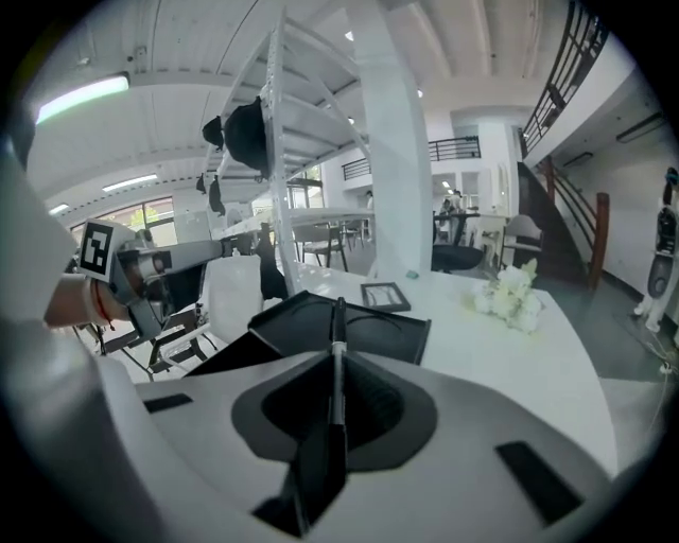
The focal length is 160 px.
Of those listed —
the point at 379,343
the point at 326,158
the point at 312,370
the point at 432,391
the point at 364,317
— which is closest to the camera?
the point at 432,391

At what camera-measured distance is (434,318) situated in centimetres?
32.5

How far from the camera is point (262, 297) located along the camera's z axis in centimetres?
46.4

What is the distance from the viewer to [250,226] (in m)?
0.561

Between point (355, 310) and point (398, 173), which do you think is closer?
point (355, 310)

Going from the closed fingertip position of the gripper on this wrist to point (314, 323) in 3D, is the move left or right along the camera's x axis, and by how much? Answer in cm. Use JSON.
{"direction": "left", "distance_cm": 3.5}

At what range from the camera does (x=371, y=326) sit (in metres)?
0.223

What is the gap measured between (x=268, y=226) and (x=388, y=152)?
56.8 cm

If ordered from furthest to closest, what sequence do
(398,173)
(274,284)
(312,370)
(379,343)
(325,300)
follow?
1. (398,173)
2. (274,284)
3. (325,300)
4. (379,343)
5. (312,370)

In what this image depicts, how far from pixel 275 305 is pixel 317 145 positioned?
0.948m

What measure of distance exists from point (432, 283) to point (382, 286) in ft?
0.587

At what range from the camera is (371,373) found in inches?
2.90

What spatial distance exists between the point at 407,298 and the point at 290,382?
1.357 feet

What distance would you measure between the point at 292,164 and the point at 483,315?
136.2 cm

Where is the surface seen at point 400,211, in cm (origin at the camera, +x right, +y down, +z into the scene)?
(24.7, -25.8, 62.6)

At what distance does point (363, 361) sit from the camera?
8.8cm

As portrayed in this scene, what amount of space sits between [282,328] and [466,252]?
3.928 ft

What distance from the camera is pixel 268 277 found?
0.442 metres

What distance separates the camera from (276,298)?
491mm

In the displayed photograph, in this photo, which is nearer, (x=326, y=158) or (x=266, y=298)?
(x=266, y=298)

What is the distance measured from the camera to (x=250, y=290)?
49.6 cm

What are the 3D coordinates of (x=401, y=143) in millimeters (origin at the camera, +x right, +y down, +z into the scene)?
(240, -520, 516)

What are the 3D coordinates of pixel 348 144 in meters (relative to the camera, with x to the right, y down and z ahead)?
(0.039, -0.750, 0.785)

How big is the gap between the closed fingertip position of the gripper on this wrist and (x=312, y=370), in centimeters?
2.8

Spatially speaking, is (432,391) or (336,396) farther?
(336,396)

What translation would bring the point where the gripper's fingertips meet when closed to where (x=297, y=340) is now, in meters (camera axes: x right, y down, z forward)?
(-0.054, 0.041, 0.098)

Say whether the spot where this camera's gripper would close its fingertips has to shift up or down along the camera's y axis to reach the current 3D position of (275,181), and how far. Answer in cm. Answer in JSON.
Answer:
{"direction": "up", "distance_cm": 30.1}
